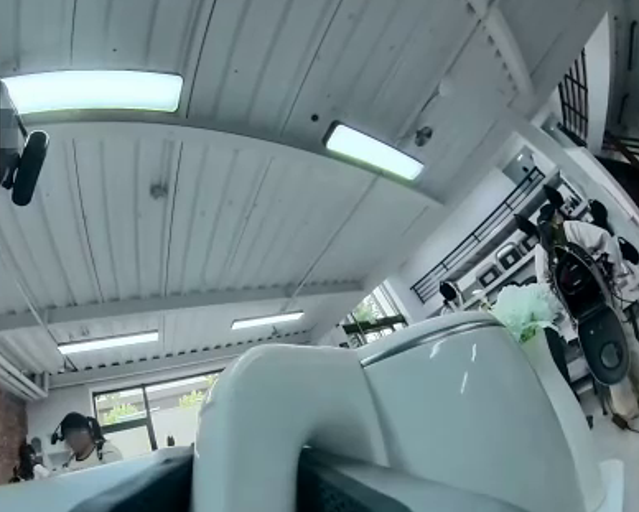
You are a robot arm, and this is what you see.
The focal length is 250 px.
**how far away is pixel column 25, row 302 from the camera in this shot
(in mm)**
Around 1372 mm.

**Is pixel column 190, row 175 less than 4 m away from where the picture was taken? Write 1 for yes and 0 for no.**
1

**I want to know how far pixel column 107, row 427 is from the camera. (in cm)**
233.9 cm from the camera.

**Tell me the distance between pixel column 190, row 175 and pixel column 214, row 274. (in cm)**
roughly 128.0 cm

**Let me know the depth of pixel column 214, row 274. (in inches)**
It's roughly 106.3 in from the lens.

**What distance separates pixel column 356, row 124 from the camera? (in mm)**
Maybe 2226 mm.

